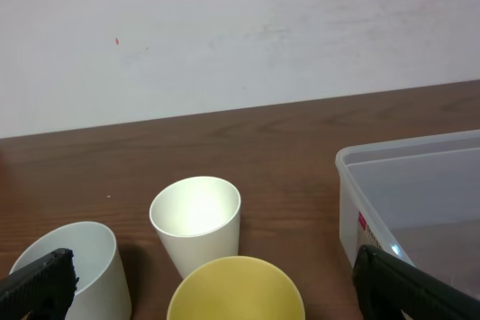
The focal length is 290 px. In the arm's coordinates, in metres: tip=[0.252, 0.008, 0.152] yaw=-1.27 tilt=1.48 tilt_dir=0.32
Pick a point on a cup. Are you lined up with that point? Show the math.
Cup: pixel (194, 208)
Where the gripper would land if lowered straight down: below the image
Error right in the image ≈ -0.027 m
Error up in the image ≈ 0.161 m
Image right, in the arm's axes = (cos(yaw), sin(yaw)) = (cos(-1.27), sin(-1.27)) = (0.296, -0.955)
Image up, in the arm's axes = (-sin(yaw), cos(yaw)) = (0.955, 0.296)
Move = error right * image right + error up * image up = -0.027 * (0.296, -0.955) + 0.161 * (0.955, 0.296) = (0.146, 0.073) m
New position = tip + move = (0.252, 0.008) + (0.146, 0.073) = (0.398, 0.081) m
Length of the move = sqrt(0.146^2 + 0.073^2) = 0.163 m
Lined up (within 0.02 m)? 0.163 >= 0.02, so no
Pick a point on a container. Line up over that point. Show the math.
Container: pixel (417, 181)
Where the gripper would land if lowered straight down: below the image
Error right in the image ≈ 0.184 m
Error up in the image ≈ 0.157 m
Image right, in the arm's axes = (cos(yaw), sin(yaw)) = (cos(-1.27), sin(-1.27)) = (0.296, -0.955)
Image up, in the arm's axes = (-sin(yaw), cos(yaw)) = (0.955, 0.296)
Move = error right * image right + error up * image up = 0.184 * (0.296, -0.955) + 0.157 * (0.955, 0.296) = (0.204, -0.129) m
New position = tip + move = (0.252, 0.008) + (0.204, -0.129) = (0.456, -0.121) m
Length of the move = sqrt(0.204^2 + (-0.129)^2) = 0.241 m
Already lined up (within 0.02 m)? 0.241 >= 0.02, so no
